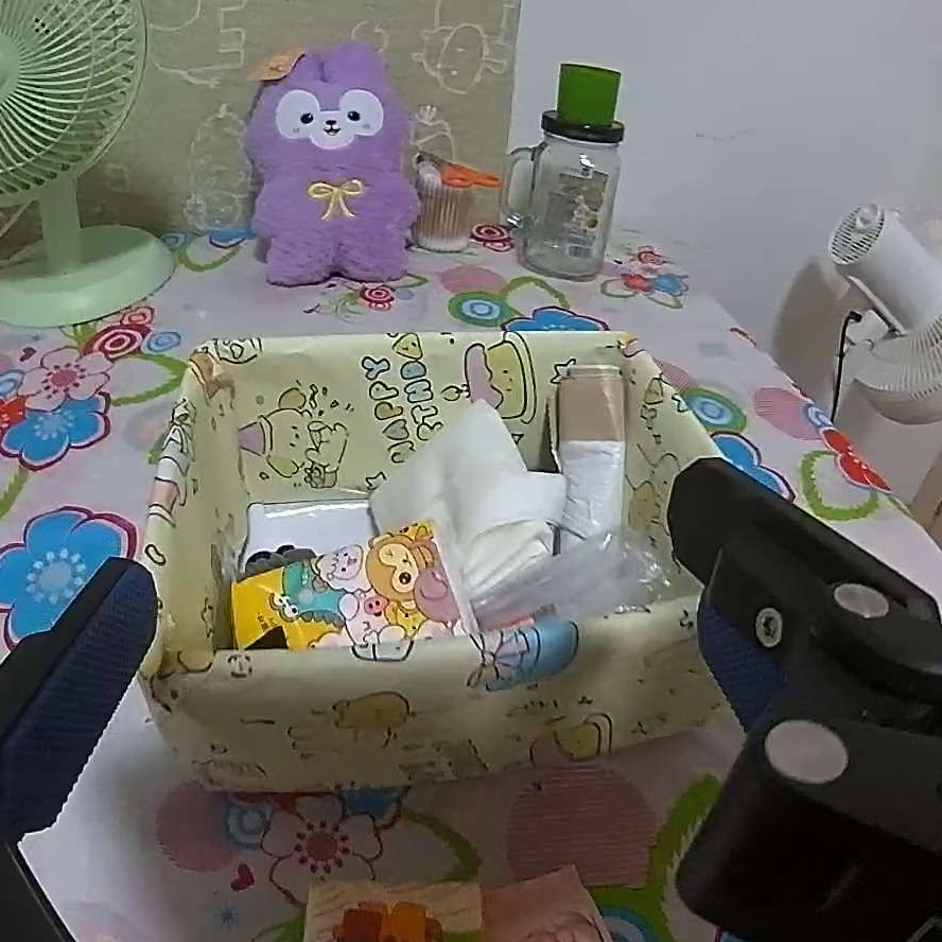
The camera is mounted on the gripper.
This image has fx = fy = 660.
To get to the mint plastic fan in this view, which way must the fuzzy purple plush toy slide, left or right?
left
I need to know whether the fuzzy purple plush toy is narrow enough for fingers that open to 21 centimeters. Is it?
yes
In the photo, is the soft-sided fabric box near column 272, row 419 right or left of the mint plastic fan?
right
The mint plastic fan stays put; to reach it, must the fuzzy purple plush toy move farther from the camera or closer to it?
closer
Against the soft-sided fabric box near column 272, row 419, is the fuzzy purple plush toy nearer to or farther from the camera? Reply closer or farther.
farther
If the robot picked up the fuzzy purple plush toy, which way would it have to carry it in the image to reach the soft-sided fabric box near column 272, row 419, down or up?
down
